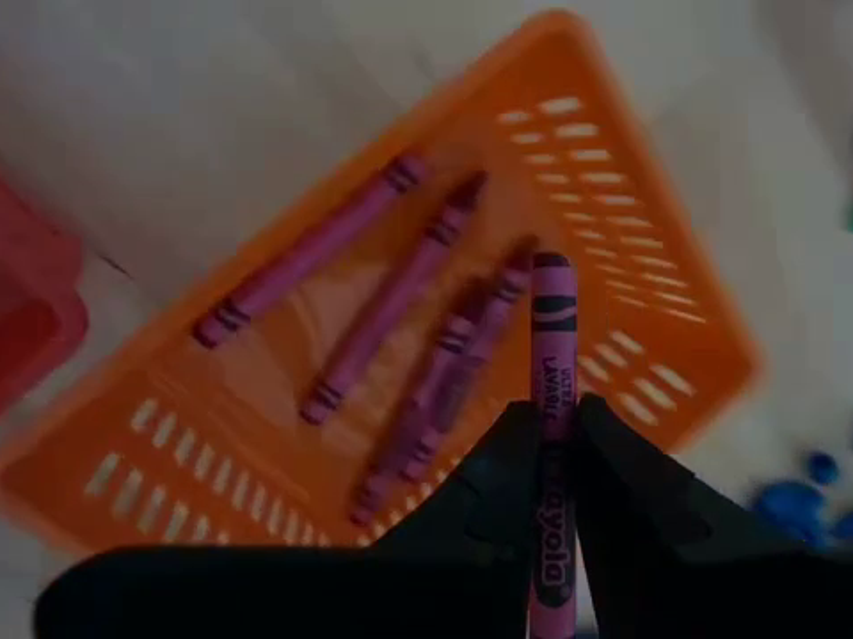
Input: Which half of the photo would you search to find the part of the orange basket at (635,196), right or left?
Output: Right
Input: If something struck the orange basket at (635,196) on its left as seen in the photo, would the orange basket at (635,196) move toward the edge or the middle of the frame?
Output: The edge
